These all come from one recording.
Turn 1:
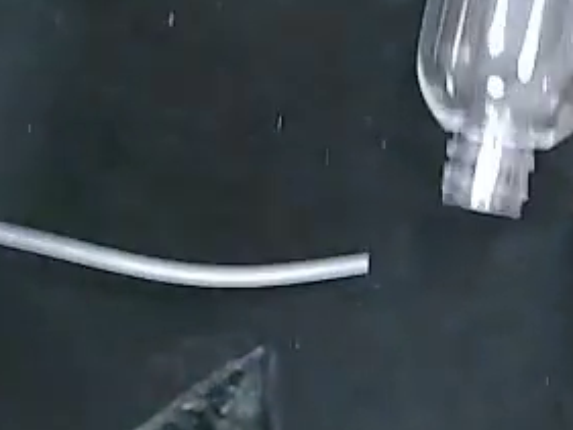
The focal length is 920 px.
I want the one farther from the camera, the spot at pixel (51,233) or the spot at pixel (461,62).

The spot at pixel (51,233)

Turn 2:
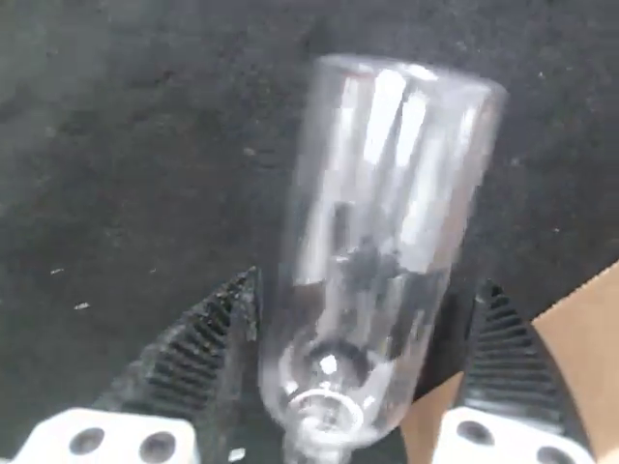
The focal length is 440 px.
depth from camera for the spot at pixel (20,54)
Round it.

About 5in

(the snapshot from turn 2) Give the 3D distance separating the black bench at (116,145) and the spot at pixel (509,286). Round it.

About 5in

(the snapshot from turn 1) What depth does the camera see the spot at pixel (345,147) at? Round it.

About 9in

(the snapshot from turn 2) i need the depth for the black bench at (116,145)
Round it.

About 5in

